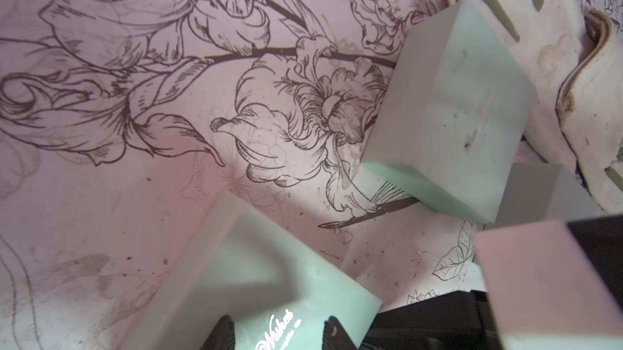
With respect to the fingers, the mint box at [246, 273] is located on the left.
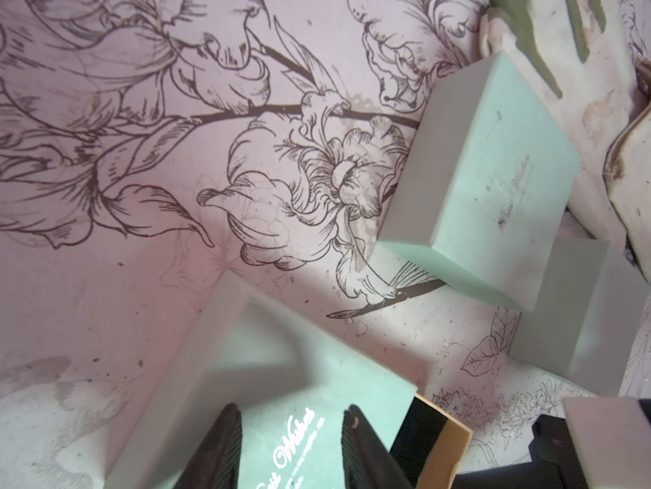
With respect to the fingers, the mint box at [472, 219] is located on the right.
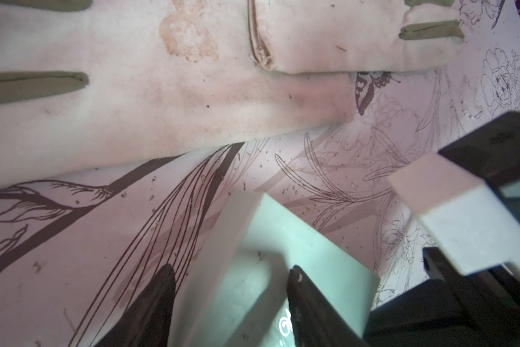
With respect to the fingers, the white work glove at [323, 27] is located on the right.
